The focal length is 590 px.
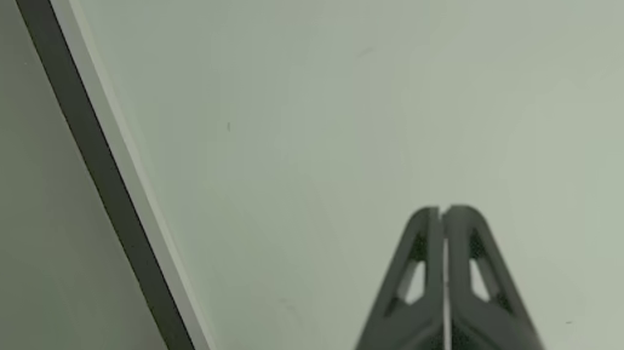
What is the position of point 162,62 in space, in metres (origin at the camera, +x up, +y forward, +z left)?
(0.128, 0.717, 0.165)

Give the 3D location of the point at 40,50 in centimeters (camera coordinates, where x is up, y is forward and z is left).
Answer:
(14.3, 74.1, 30.4)

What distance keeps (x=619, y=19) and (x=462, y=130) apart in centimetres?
20.7

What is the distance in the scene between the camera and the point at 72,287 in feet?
2.520

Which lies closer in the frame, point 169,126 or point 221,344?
point 169,126

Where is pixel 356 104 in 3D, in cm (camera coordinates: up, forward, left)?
(8.0, 68.2, -5.3)

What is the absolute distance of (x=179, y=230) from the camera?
83.5 cm

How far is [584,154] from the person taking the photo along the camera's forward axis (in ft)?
2.095

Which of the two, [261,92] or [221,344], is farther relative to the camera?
[221,344]

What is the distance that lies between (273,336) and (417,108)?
0.425 metres

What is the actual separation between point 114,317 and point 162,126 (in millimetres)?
272

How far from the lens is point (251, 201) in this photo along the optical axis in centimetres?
78.3

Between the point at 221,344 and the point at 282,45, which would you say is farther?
the point at 221,344

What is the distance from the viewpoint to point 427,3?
0.606 m

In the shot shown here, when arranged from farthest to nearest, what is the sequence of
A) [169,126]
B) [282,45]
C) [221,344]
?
1. [221,344]
2. [169,126]
3. [282,45]

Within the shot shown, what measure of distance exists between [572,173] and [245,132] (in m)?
0.393

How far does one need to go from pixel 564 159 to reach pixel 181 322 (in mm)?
595

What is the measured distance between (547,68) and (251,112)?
0.342 metres

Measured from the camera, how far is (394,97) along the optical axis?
2.184 ft

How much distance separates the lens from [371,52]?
0.648 m

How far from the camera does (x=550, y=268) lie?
723 mm

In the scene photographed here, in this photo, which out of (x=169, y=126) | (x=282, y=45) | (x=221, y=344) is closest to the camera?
(x=282, y=45)

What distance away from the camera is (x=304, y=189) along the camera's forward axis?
754mm
